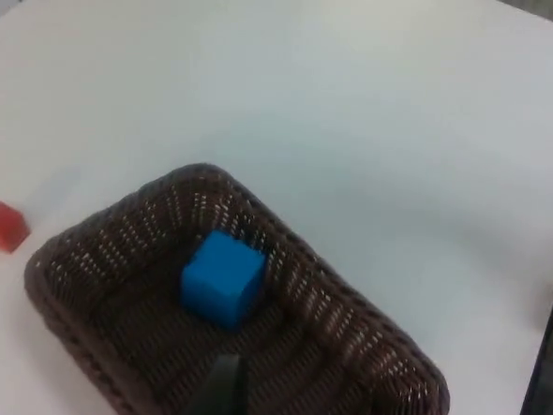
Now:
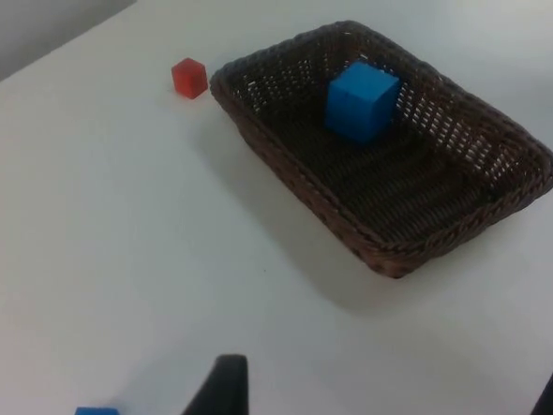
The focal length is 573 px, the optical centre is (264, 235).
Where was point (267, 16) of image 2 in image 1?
[106, 113]
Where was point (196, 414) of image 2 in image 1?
on the gripper
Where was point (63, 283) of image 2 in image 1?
out of view
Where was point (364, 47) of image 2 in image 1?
[223, 196]
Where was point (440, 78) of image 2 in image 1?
[314, 257]
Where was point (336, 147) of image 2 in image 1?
[195, 333]
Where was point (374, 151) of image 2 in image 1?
[241, 336]
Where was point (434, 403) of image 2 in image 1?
out of view
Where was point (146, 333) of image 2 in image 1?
out of view
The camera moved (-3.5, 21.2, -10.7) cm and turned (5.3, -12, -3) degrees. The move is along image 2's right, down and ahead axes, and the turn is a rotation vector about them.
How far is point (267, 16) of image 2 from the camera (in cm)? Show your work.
In image 1: (106, 113)
Lens distortion: small
With the camera's turn undone = (106, 113) rotated by (-5.3, 12, 3) degrees = (236, 166)
Shift in y = 166 − 16 = 150 px
Pixels from centre = 166 − 235 = -69 px
Depth = (focal length × move down − pixels from centre × move ahead) ÷ shift = (573 × 21.2 − (-69) × (-10.7)) ÷ 150 = (12147.6 − 738.3) ÷ 150 = 11409.3 ÷ 150 = 76.1 cm
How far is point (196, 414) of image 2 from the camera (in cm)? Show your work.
In image 1: it moves with the camera, so can't triangulate
Estimated depth ≈ 8.4 cm
